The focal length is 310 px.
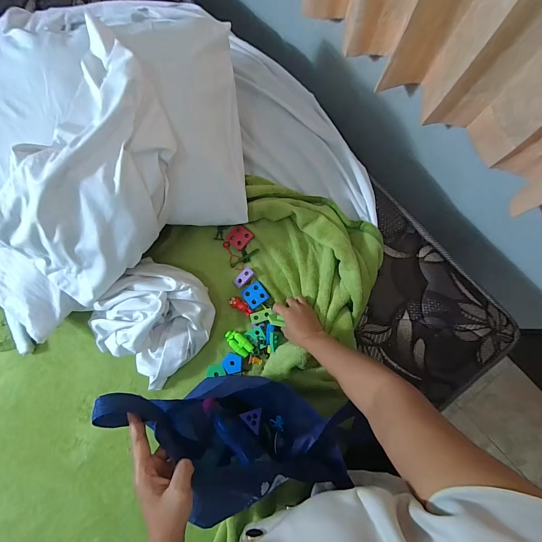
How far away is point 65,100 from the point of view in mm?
562

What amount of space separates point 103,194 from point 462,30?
67.8 cm

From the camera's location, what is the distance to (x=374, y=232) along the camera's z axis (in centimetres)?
74.2

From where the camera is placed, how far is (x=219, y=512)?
0.595 metres

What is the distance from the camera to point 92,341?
0.744 meters

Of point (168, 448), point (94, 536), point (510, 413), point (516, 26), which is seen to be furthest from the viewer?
point (510, 413)

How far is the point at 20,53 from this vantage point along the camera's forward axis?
0.581m

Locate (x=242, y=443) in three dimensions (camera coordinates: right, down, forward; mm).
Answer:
(-61, 361, 619)

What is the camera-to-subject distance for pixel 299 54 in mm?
1031

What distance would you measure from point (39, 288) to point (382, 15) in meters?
0.901

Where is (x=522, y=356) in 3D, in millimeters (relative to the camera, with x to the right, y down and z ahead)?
(986, 342, 1257)

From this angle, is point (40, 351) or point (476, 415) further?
point (476, 415)

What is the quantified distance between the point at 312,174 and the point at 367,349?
0.443 m

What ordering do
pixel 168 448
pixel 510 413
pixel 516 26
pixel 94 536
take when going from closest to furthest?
pixel 168 448
pixel 516 26
pixel 94 536
pixel 510 413

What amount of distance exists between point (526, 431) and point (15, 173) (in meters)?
1.729

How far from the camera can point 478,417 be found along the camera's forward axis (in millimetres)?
1218

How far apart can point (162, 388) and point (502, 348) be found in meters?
0.779

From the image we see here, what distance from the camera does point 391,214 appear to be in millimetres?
788

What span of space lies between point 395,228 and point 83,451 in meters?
0.923

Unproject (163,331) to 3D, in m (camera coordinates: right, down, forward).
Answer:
(-0.252, 0.143, 0.705)

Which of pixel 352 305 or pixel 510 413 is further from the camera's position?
pixel 510 413

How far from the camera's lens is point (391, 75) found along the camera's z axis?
2.250 ft

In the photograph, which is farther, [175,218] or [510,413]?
[510,413]
